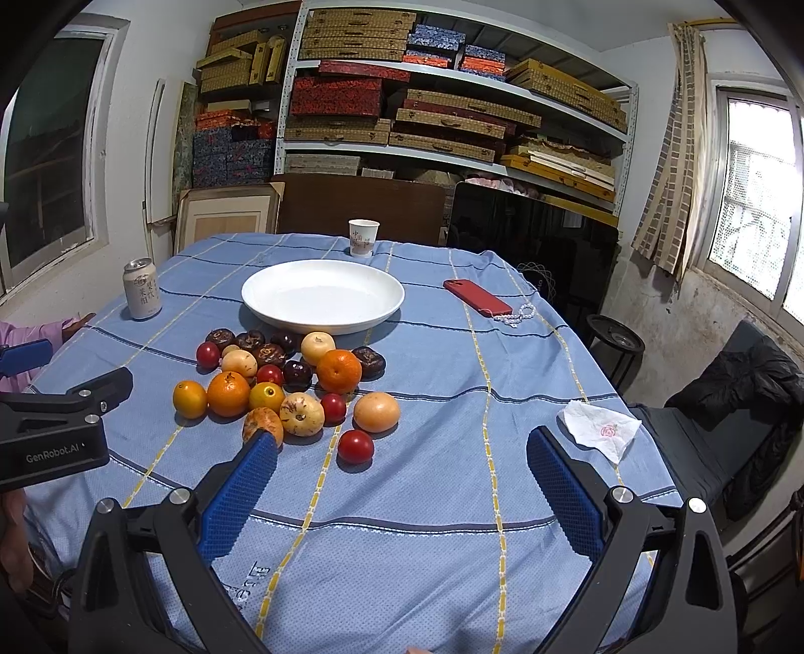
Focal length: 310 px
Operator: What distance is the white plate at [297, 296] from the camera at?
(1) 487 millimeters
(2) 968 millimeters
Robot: 1
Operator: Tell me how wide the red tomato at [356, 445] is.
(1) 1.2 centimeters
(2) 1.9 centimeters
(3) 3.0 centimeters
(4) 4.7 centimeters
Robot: 3
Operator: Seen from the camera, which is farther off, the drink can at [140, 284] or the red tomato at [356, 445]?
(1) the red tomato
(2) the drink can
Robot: 2
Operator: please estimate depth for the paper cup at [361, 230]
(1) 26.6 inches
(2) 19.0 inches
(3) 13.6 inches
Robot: 1
